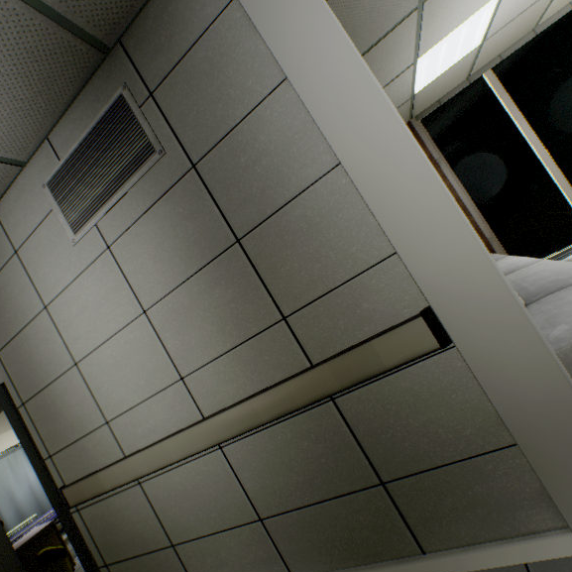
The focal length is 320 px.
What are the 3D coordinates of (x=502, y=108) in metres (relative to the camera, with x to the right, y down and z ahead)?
(3.61, -2.97, 5.54)

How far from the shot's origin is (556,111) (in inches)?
209

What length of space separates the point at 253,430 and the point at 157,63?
2137mm

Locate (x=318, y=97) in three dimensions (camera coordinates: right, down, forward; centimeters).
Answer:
(14, -85, 146)

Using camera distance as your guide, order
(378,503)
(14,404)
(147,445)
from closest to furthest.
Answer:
1. (378,503)
2. (147,445)
3. (14,404)

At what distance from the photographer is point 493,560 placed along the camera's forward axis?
57.9 inches

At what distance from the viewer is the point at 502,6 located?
393 centimetres

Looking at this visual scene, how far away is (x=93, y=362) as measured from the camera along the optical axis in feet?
7.24

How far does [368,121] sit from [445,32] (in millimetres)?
3484

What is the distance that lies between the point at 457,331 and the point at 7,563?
4905mm

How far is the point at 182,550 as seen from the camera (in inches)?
84.4

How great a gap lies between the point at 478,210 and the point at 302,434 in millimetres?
5678

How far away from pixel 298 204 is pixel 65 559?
4.93 m

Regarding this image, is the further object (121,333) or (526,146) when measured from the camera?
(526,146)

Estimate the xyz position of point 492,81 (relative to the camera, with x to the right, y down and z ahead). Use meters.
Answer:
(3.41, -3.39, 5.49)

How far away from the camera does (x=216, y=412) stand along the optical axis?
185 centimetres

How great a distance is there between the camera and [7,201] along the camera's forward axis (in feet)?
7.53

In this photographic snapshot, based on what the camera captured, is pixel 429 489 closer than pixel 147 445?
Yes

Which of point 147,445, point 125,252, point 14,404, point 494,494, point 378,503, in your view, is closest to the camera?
point 494,494

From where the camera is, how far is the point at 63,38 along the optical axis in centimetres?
162

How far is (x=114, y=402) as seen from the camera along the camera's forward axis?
2186 millimetres

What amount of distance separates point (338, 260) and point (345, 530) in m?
1.47

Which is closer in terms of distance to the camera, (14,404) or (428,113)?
(14,404)
